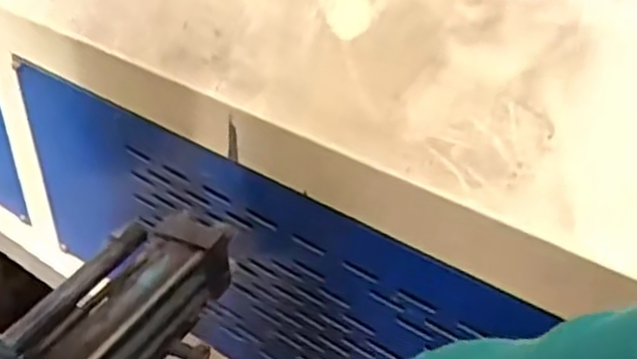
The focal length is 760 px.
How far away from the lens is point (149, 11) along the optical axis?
779 millimetres

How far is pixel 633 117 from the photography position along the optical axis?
0.511 m

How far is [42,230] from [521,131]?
2.813 feet

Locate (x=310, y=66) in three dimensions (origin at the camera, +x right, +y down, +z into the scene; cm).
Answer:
(-0.7, -10.1, 67.9)

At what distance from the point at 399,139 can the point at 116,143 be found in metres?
0.415

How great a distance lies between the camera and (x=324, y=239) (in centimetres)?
71.2

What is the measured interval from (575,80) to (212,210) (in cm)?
42.1

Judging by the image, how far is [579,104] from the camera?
542 millimetres

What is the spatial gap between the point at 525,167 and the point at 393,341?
23.3 centimetres

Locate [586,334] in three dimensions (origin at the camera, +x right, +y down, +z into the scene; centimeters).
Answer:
(9.1, 5.2, 25.5)

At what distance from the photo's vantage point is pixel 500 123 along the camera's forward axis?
57.6 cm

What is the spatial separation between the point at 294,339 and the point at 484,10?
403mm

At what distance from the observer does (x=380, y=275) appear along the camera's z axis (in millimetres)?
678

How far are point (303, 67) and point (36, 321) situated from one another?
302 millimetres

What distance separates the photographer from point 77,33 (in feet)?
2.804

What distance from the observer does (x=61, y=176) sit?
1.036m

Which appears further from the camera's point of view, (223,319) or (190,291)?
(223,319)

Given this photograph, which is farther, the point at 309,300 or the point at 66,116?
the point at 66,116

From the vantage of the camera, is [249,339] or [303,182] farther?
[249,339]

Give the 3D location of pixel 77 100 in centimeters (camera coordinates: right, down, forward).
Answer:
(-28.6, -9.5, 92.0)

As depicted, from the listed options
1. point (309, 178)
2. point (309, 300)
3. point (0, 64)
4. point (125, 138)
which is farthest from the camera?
point (0, 64)

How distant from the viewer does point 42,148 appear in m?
1.042

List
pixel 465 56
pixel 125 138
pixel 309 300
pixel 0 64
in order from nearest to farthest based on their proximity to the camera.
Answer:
pixel 465 56
pixel 309 300
pixel 125 138
pixel 0 64
